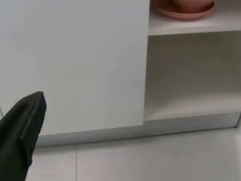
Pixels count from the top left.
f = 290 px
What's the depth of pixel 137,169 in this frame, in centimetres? 85
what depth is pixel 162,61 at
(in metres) 1.05
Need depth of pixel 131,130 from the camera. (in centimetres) 92
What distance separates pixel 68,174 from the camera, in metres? 0.84
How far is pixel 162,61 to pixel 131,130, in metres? 0.29
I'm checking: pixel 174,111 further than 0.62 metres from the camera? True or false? True
